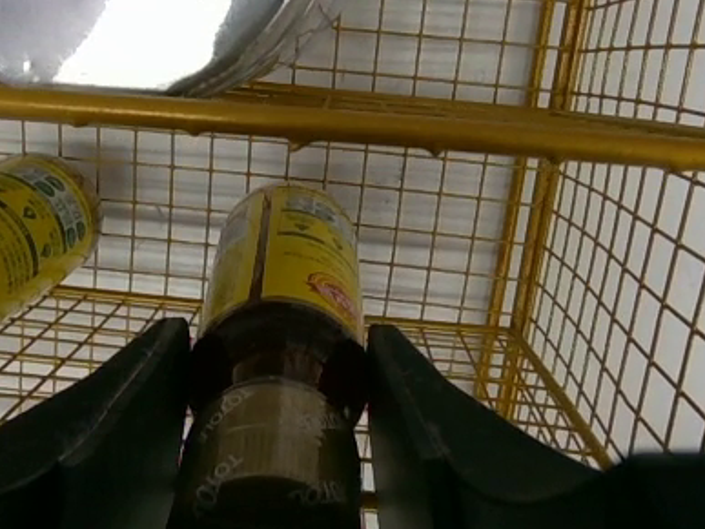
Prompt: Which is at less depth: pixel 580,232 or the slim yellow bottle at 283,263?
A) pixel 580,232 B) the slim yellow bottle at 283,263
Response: B) the slim yellow bottle at 283,263

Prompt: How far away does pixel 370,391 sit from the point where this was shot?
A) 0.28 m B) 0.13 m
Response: B) 0.13 m

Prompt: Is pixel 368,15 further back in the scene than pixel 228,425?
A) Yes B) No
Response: A) Yes

